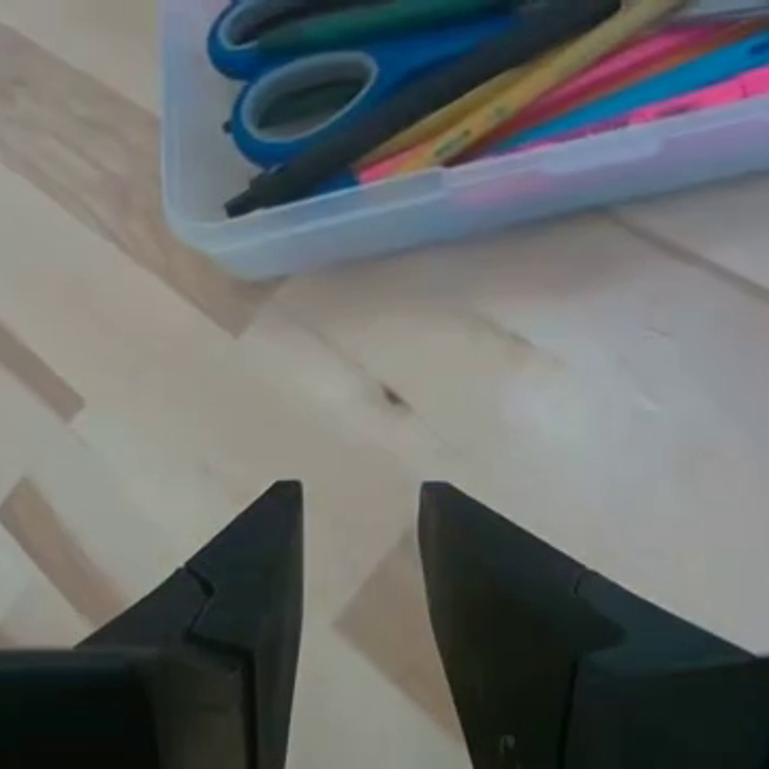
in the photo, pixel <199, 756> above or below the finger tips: Below.
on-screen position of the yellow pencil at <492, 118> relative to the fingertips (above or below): Above.
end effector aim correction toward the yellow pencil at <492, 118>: Right 4.2 cm / up 5.8 cm.
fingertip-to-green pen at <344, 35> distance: 15.7 cm.
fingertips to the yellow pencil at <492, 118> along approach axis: 10.5 cm.
